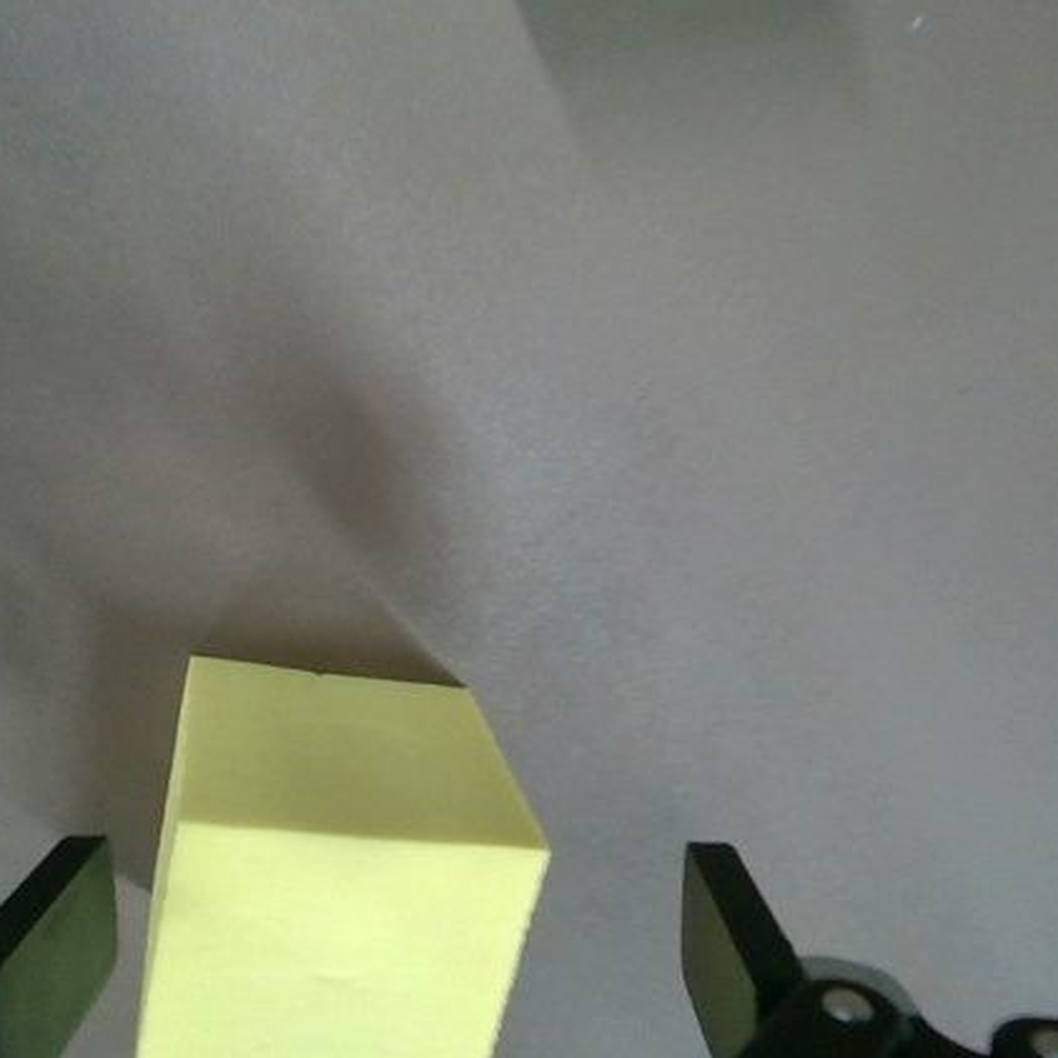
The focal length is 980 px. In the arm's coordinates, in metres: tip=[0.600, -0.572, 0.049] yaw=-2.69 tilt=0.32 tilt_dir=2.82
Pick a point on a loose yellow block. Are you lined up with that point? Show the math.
Loose yellow block: at (342, 918)
Spot straight below the gripper: (398, 897)
Gap right in the picture ≈ -0.010 m
Gap up in the picture ≈ 0.003 m
Picture right, in the arm's axes = (cos(yaw), sin(yaw)) = (cos(-2.69), sin(-2.69)) = (-0.900, -0.436)
Picture up, in the arm's axes = (-sin(yaw), cos(yaw)) = (0.436, -0.900)
Move = gap right × picture right + gap up × picture up = -0.010 × (-0.900, -0.436) + 0.003 × (0.436, -0.900) = (0.010, 0.002) m
New position = tip + move = (0.600, -0.572) + (0.010, 0.002) = (0.610, -0.570) m
Length of the move = √(0.010² + 0.002²) = 0.010 m
Lined up (within 0.02 m)? 0.010 < 0.02, so yes
